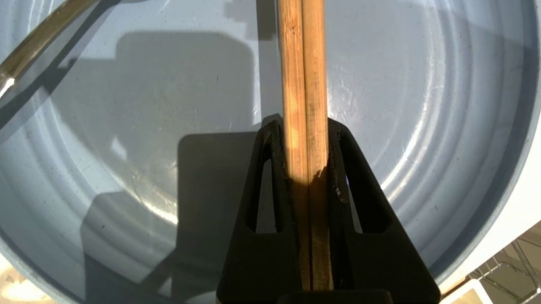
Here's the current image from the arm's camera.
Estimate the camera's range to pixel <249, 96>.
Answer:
About 13.6 centimetres from the camera.
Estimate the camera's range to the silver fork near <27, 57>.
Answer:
About 11.8 centimetres from the camera.
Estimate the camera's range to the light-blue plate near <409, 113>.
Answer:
About 14.0 centimetres from the camera.
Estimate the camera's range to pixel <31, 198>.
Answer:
About 11.8 centimetres from the camera.
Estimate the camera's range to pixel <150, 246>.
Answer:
About 13.2 centimetres from the camera.
